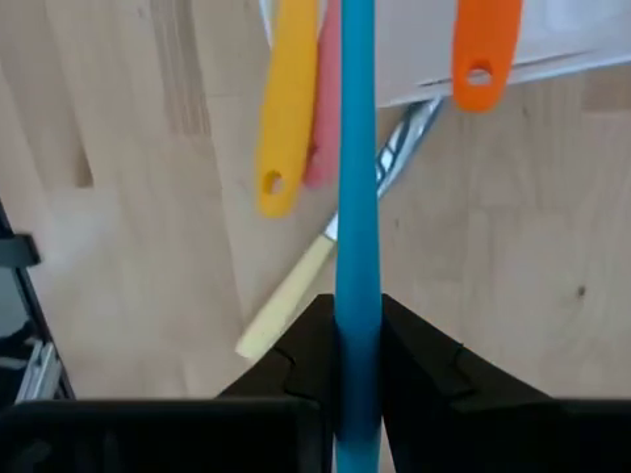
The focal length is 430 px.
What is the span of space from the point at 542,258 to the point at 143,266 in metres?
0.248

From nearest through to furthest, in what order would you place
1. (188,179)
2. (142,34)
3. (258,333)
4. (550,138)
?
(550,138) → (142,34) → (188,179) → (258,333)

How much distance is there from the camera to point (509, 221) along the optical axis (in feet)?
0.710

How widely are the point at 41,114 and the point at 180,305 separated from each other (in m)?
0.153

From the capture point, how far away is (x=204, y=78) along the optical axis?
0.227 meters

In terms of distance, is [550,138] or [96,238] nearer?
[550,138]

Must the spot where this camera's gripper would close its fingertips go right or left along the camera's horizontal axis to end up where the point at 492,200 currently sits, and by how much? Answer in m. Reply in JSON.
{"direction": "right", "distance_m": 0.081}

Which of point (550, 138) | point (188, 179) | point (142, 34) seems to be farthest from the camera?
point (188, 179)

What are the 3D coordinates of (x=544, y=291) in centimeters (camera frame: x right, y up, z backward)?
(12.3, -2.9, -22.7)

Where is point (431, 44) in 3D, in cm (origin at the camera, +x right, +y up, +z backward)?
(3.4, 5.7, -12.4)

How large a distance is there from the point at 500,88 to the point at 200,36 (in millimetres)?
163

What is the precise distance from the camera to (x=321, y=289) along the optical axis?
26.2cm

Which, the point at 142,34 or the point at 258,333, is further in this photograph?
the point at 258,333

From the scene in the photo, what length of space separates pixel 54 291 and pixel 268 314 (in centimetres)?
18.2

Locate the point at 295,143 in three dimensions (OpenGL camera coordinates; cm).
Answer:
(-0.6, 2.7, -12.3)

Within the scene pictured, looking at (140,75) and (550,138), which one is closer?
(550,138)

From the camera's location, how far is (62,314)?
0.336m

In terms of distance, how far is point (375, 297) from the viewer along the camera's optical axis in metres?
0.085

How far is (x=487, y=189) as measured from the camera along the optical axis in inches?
8.38

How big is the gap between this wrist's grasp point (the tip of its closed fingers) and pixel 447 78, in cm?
7.4

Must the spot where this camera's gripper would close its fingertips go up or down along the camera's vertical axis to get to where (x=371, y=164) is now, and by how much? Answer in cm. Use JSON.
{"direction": "up", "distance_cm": 3.4}

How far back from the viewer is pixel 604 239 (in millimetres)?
209

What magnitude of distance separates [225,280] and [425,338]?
0.712 feet

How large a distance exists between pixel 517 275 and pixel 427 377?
187 millimetres

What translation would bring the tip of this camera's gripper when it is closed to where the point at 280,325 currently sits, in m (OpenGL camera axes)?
(-0.032, -0.040, -0.171)

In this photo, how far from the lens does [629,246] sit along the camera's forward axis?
20.7 cm

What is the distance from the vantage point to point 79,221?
0.291 metres
